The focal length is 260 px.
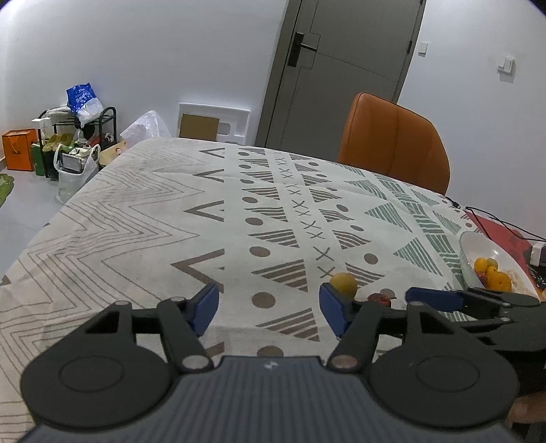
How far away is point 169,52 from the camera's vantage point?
118.5 cm

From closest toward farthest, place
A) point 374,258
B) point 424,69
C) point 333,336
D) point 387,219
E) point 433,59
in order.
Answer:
1. point 333,336
2. point 374,258
3. point 387,219
4. point 433,59
5. point 424,69

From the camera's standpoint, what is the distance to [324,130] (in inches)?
62.17

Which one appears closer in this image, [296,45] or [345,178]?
[345,178]

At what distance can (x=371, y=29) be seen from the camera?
1.146 m

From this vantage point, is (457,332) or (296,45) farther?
(296,45)

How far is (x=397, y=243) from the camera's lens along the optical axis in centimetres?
29.4

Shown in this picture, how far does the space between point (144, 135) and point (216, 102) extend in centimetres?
49.1

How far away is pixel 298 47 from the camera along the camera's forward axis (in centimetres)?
124.1

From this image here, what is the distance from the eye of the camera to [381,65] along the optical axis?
4.269 ft

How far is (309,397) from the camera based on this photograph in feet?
0.153

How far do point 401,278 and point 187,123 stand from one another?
5.042 feet

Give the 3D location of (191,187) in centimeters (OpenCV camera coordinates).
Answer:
(-9.5, -4.8, 29.5)

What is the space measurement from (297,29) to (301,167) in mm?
1318

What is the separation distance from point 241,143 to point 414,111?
114.5 cm

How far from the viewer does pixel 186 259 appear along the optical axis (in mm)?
200

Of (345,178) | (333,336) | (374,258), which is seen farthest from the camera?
(345,178)

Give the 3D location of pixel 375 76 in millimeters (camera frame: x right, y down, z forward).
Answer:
(691, -996, 1350)

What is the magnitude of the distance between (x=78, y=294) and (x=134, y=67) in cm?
166.2

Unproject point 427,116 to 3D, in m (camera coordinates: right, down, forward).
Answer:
(0.916, -0.649, 1.171)

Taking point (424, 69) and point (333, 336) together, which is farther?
point (424, 69)

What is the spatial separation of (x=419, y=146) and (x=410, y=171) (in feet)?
0.316

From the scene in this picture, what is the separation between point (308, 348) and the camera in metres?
0.167
